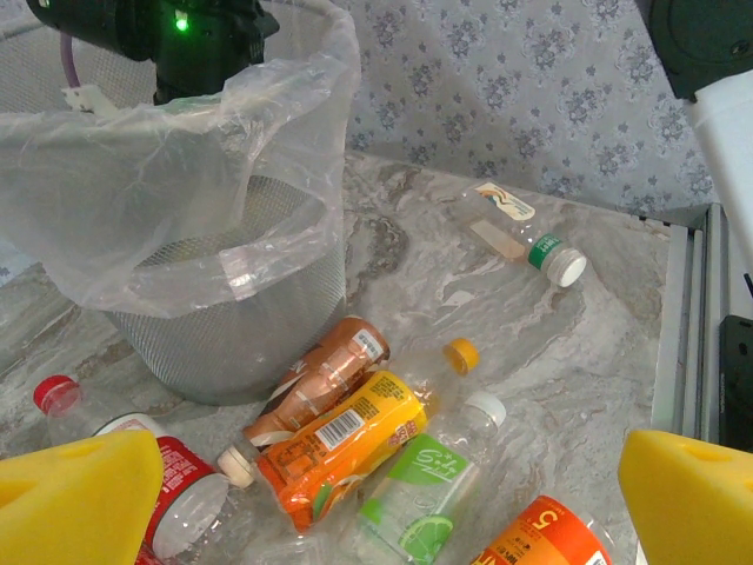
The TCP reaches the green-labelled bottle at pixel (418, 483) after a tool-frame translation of 1in to the right, 7in down and 6in forward.
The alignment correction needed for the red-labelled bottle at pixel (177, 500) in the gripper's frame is 5in to the left and 7in down.
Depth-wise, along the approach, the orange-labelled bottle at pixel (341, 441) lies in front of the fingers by 7in.
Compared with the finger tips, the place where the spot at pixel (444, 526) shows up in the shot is lower.
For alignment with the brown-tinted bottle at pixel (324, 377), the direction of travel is left.
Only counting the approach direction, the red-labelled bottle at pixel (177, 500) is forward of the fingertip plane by 6in.
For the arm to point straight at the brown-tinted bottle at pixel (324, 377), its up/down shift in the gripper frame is 6in down.
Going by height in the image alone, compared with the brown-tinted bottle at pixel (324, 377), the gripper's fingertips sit lower.
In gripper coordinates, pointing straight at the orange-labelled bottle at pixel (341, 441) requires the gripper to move down.
